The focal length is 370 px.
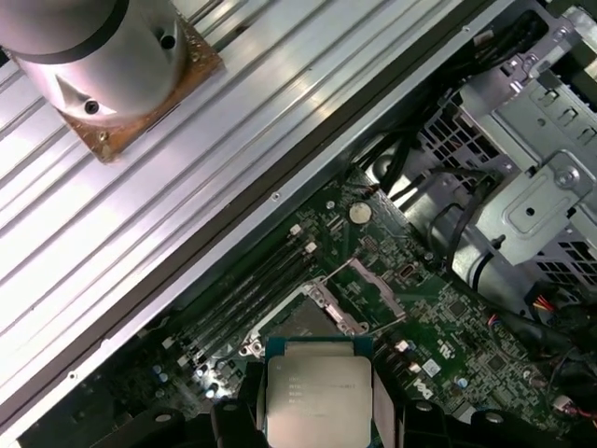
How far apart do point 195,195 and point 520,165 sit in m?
0.282

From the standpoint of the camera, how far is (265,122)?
1.220ft

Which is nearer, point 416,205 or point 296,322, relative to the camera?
point 296,322

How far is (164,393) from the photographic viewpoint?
0.328 m

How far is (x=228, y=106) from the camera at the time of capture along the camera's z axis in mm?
374

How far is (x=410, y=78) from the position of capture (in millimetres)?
196

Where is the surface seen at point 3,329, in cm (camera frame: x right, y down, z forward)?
(-29.0, 10.0, 35.8)

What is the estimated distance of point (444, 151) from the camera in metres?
0.332

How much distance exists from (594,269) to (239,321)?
0.939 feet

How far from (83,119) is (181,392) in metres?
0.270

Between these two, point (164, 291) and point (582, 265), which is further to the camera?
point (582, 265)

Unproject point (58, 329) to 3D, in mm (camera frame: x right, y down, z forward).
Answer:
(-235, 99, 357)

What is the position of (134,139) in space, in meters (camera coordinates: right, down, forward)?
(-0.165, -0.089, 0.368)

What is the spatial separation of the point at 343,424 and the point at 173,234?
27.2 cm

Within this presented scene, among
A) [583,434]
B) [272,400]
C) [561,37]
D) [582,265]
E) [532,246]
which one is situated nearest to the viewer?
[272,400]

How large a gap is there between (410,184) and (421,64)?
0.172 meters

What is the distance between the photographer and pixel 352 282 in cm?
33.5

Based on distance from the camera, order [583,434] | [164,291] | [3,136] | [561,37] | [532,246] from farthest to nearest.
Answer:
[3,136], [583,434], [532,246], [561,37], [164,291]

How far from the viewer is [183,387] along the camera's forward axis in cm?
32.8

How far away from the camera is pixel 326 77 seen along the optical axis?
37.5 cm

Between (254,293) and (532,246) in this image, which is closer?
(532,246)

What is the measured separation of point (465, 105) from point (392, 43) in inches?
5.98

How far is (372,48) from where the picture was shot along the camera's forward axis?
1.236 feet
